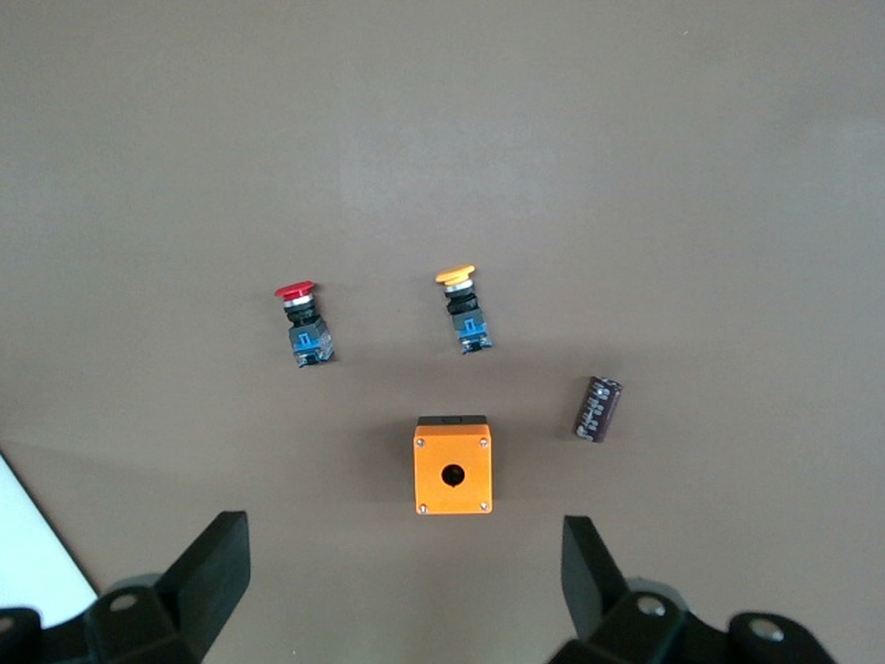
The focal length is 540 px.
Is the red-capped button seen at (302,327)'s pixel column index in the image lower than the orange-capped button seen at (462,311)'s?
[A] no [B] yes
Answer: B
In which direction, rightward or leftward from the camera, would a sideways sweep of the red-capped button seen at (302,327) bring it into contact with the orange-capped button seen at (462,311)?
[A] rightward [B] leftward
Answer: A
